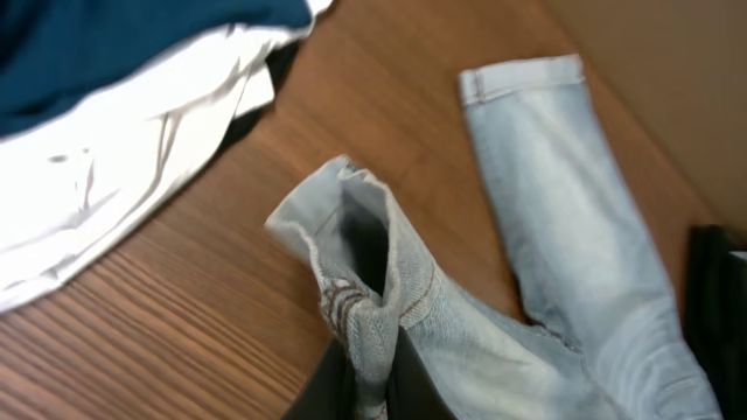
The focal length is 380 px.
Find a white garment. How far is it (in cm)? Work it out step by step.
Location: (97, 165)
Edges: (96, 92), (173, 191)
Apparent size = √((173 - 96)² + (191 - 92)²) = 125 px
Real size ≈ 7.7 cm
Distance = focal length × real size / apparent size = 380 × 7.7 / 125 = 23.4 cm
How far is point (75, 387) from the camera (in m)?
0.228
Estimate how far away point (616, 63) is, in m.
0.483
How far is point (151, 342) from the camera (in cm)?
24.8
